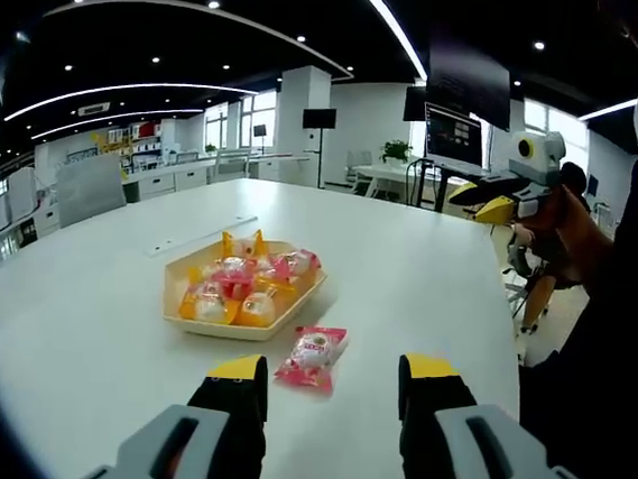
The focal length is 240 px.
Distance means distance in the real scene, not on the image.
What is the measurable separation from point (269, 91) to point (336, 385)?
20.491 feet

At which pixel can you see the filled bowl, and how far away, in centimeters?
(244, 287), 25.0 centimeters

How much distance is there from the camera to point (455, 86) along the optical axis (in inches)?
25.08

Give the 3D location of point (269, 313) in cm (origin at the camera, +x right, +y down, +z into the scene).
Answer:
(-5.1, 7.5, 23.0)

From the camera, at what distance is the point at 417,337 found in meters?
0.225

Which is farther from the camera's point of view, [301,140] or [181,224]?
[301,140]

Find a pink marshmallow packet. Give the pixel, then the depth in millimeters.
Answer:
(312, 358), 183 millimeters

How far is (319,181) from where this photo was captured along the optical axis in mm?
4242

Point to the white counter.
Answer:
(90, 326)

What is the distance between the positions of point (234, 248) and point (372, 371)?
255mm

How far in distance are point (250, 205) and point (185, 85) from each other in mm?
5143

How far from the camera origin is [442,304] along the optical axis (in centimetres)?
27.6

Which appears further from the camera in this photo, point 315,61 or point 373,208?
point 315,61

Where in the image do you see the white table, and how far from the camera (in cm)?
(415, 272), 35.9 cm

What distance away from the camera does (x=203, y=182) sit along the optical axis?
90.29 inches

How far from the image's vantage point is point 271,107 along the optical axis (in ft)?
16.573

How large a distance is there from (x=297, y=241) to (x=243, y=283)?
0.212 meters

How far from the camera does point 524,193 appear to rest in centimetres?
20.3

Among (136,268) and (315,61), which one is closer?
(136,268)

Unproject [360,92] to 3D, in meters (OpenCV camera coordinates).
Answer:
(0.860, -3.209, 4.394)

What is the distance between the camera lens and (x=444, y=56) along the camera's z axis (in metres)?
0.562
